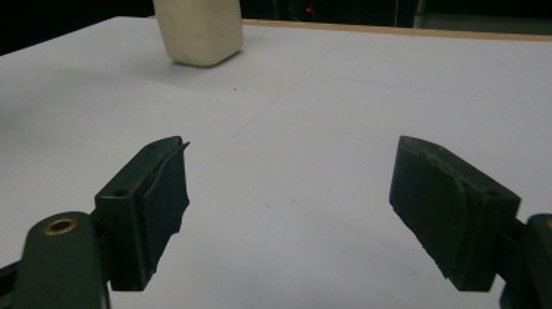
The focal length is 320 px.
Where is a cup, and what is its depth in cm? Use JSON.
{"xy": [197, 17], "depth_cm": 34.4}
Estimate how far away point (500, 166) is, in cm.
20.2
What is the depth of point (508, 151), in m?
0.212
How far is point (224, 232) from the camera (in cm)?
18.0
